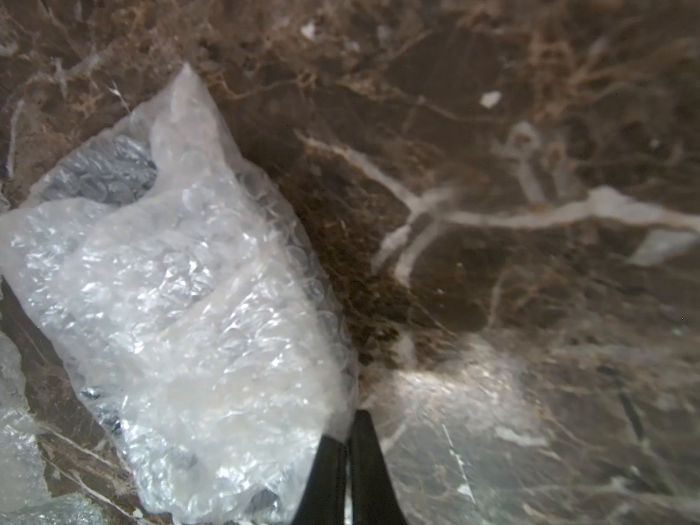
**Question:** Point x=467, y=478 or point x=358, y=103, farther from camera?
**Answer:** point x=467, y=478

**Question:** For the log: distance between the black plate at x=107, y=175 and point x=617, y=449 in inches? Leave out the unit.
**Answer:** 7.4

**Question:** Depth reading at the black plate at x=107, y=175 in inches? Leave out the unit.
**Answer:** 4.0

**Question:** Tell me the distance between the camera and point x=504, y=505. Give it in inches. Leave out the unit.
**Answer:** 4.4

**Question:** From the camera, how far is point x=83, y=225 in inches? Leave out the unit.
**Answer:** 3.8

